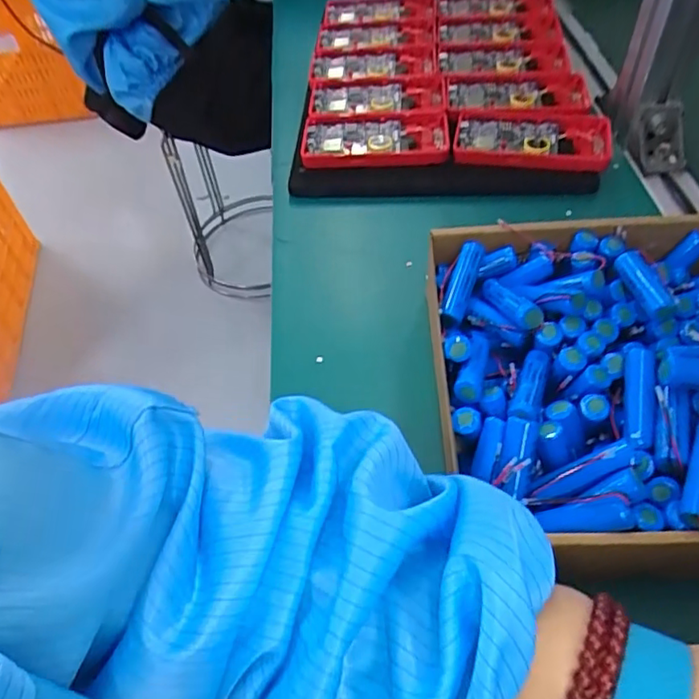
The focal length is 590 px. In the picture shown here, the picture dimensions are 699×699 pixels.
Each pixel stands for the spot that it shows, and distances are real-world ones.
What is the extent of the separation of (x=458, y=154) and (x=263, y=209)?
1.137 metres

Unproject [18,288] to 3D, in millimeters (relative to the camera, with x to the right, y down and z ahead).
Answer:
(-760, -139, 1356)

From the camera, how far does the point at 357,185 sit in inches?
18.64

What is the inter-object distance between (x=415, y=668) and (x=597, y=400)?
0.162 meters

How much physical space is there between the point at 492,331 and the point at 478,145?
21.1cm

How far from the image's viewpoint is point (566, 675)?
0.607 feet

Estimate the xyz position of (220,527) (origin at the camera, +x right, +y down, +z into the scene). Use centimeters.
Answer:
(-4.8, 6.7, 22.1)

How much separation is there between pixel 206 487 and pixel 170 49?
2.764 feet

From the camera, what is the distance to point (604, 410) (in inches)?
11.46

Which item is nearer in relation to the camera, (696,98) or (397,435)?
(397,435)

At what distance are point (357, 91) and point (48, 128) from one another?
158.5 cm

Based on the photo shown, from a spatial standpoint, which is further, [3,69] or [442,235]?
[3,69]

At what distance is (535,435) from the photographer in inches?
11.19

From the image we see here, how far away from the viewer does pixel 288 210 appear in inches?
19.52

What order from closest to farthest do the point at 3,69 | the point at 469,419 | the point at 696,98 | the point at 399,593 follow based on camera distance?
the point at 399,593 < the point at 469,419 < the point at 696,98 < the point at 3,69

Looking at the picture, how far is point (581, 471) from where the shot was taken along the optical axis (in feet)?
0.896

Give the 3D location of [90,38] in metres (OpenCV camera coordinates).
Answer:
(-0.385, -0.462, 0.876)

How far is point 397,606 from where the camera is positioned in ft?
0.676

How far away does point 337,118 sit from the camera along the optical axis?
51.1cm

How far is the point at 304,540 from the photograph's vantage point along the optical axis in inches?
8.43

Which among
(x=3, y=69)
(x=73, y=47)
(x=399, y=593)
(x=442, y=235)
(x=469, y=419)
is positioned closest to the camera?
(x=399, y=593)

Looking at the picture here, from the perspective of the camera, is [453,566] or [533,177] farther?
[533,177]

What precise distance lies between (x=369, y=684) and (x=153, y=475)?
0.106 meters
